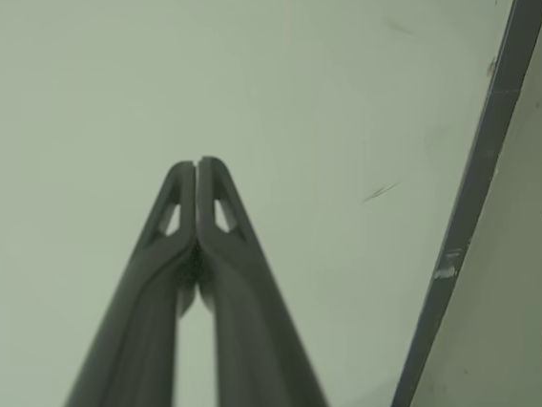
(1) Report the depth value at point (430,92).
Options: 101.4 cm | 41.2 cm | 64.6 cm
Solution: 64.6 cm
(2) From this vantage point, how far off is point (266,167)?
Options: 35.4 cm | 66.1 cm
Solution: 66.1 cm
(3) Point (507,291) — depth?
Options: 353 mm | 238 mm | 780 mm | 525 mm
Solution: 780 mm
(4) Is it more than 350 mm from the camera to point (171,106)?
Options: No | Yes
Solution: Yes
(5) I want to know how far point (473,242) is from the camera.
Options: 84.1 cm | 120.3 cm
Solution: 84.1 cm
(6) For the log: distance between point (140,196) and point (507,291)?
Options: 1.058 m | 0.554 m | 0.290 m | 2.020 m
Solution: 0.554 m
